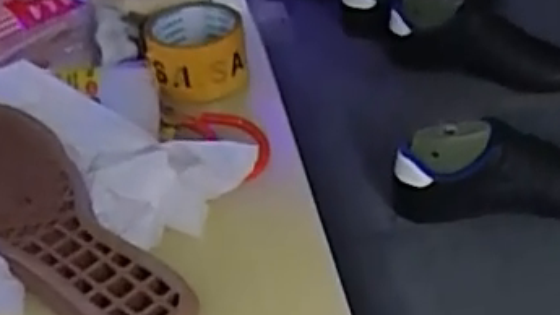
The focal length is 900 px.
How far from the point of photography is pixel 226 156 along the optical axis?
726mm

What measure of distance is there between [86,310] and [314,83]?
533mm

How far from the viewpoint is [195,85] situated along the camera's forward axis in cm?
82.9

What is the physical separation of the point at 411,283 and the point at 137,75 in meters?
0.315

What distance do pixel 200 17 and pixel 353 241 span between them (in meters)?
0.264

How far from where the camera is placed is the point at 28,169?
0.734m

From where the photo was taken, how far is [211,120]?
2.672 feet

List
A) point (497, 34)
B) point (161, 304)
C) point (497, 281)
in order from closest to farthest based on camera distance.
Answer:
point (161, 304) → point (497, 281) → point (497, 34)

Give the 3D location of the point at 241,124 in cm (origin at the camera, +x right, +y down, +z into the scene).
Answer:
(-3.4, -3.0, 80.8)

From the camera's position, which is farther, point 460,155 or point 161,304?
point 460,155

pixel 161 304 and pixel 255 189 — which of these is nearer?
pixel 161 304

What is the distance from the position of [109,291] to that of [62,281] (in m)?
0.034

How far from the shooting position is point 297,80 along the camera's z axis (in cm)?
110.8

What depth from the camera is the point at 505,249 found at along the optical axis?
0.763 metres

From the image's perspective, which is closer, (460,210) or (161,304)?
(161,304)

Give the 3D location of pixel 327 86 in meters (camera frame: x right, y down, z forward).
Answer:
(0.057, -0.085, 1.088)

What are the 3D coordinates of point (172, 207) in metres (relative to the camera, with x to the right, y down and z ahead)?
(-0.083, 0.039, 0.722)

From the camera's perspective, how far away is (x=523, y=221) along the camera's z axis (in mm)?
779

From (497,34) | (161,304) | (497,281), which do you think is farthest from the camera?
(497,34)

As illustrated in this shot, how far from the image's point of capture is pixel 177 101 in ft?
2.754

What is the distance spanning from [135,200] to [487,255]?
0.296 meters

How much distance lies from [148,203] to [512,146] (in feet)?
1.011

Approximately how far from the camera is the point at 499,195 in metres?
0.774
